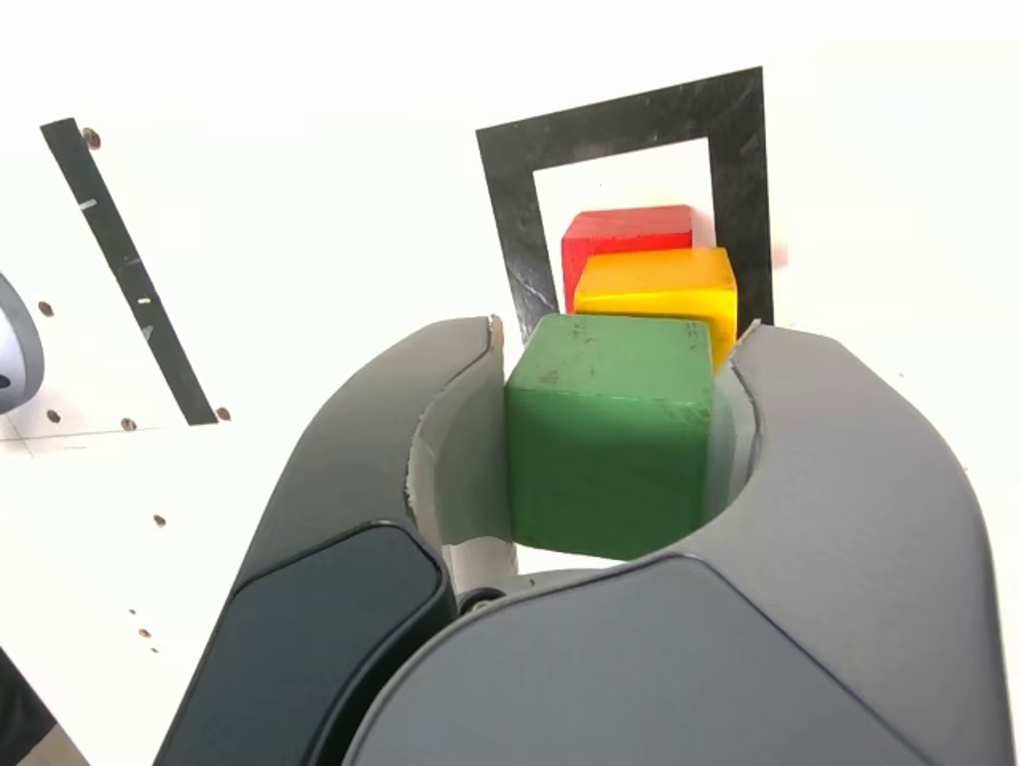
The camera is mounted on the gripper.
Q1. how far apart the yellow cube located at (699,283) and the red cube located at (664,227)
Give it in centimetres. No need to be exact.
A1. 4 cm

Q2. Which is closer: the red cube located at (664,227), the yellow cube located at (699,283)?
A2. the yellow cube

